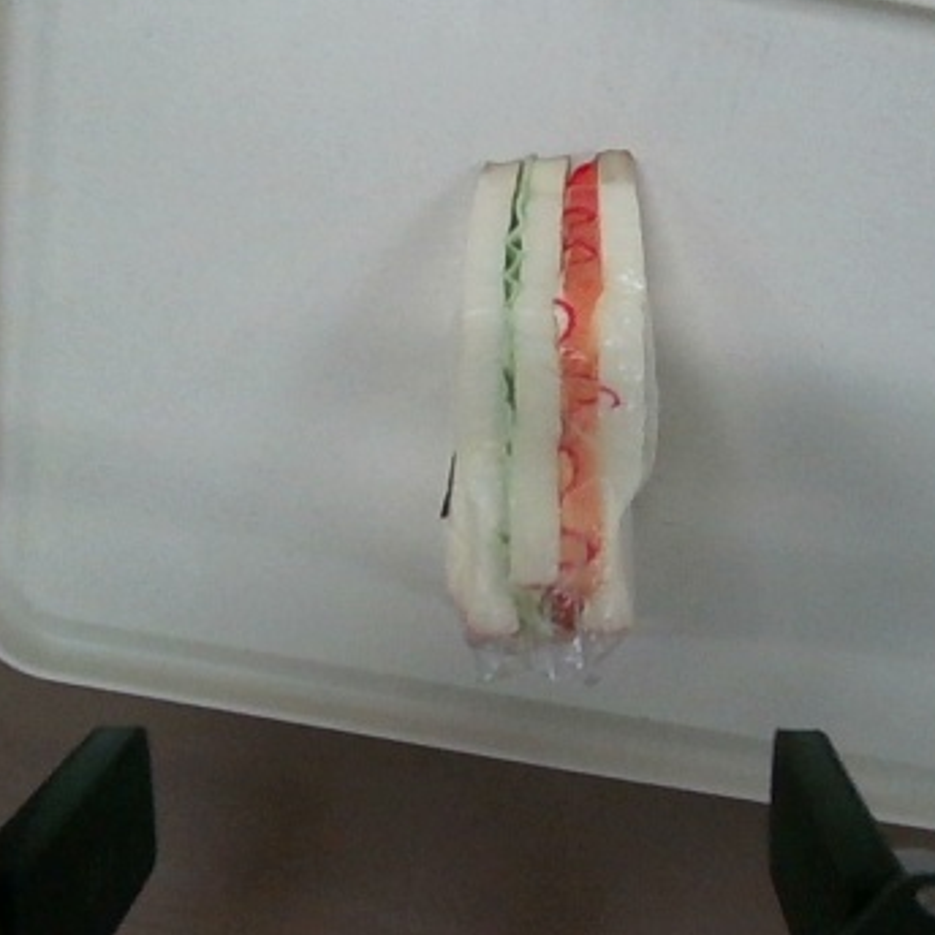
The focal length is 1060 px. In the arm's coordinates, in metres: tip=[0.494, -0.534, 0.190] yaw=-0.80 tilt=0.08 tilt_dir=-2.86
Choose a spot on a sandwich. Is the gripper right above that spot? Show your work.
Sandwich: at (550, 400)
Going straight down, the gripper lands at: (508, 536)
Gap right in the image ≈ 0.009 m
Gap up in the image ≈ 0.028 m
Image right, in the arm's axes = (cos(yaw), sin(yaw)) = (cos(-0.80), sin(-0.80)) = (0.697, -0.717)
Image up, in the arm's axes = (-sin(yaw), cos(yaw)) = (0.717, 0.697)
Move = gap right * image right + gap up * image up = 0.009 * (0.697, -0.717) + 0.028 * (0.717, 0.697) = (0.026, 0.013) m
New position = tip + move = (0.494, -0.534) + (0.026, 0.013) = (0.520, -0.521) m
Distance to move = sqrt(0.026^2 + 0.013^2) = 0.029 m
Lined up (within 0.02 m)? 0.029 >= 0.02, so no
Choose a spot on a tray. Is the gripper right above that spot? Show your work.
Tray: at (159, 229)
Going straight down, the gripper lands at: (508, 536)
Gap right in the image ≈ -0.116 m
Gap up in the image ≈ 0.068 m
Image right, in the arm's axes = (cos(yaw), sin(yaw)) = (cos(-0.80), sin(-0.80)) = (0.697, -0.717)
Image up, in the arm's axes = (-sin(yaw), cos(yaw)) = (0.717, 0.697)
Move = gap right * image right + gap up * image up = -0.116 * (0.697, -0.717) + 0.068 * (0.717, 0.697) = (-0.032, 0.131) m
New position = tip + move = (0.494, -0.534) + (-0.032, 0.131) = (0.462, -0.403) m
Distance to move = sqrt((-0.032)^2 + 0.131^2) = 0.135 m
Lined up (within 0.02 m)? 0.135 >= 0.02, so no
